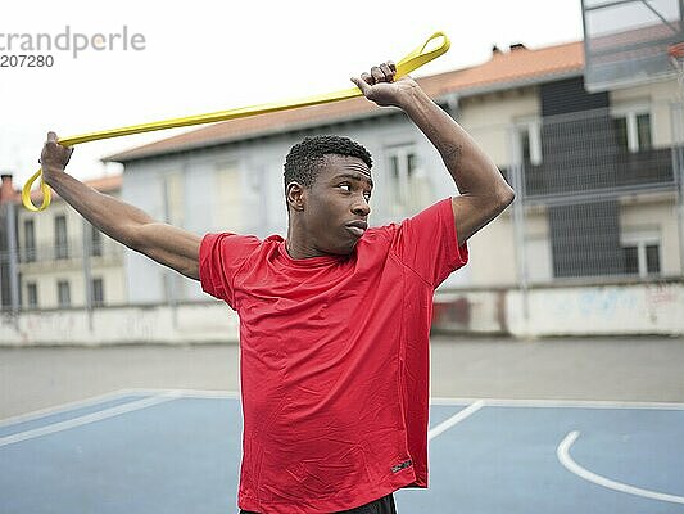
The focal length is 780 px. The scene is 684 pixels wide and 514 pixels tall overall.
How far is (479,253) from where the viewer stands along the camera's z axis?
15.3m

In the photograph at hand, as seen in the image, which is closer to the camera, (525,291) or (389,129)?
(525,291)

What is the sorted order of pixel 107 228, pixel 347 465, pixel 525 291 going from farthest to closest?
pixel 525 291 > pixel 107 228 > pixel 347 465

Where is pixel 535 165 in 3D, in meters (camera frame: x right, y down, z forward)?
(3.62, -1.71, 14.47)

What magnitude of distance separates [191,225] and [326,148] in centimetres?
1562

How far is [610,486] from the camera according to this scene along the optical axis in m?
4.71

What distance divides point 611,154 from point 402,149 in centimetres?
485

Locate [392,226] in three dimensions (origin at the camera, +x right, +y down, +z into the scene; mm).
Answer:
(116, -70, 1805)

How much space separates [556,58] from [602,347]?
741 cm

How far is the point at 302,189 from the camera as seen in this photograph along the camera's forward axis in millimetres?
1803

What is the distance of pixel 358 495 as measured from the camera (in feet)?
5.45

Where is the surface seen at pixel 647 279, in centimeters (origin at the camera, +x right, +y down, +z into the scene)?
(490, 36, 1243)

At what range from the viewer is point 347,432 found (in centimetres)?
166

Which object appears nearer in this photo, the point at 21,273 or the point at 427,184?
the point at 427,184

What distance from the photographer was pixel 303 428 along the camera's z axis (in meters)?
1.68

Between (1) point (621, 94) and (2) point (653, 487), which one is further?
(1) point (621, 94)

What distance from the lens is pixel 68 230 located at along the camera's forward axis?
18.9 meters

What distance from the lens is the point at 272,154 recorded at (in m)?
18.5

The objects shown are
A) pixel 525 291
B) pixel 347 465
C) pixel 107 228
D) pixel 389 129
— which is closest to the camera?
pixel 347 465

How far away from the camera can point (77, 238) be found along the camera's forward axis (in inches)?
727

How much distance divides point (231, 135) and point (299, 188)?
17299mm

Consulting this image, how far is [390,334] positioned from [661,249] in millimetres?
12784

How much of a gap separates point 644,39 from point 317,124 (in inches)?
438
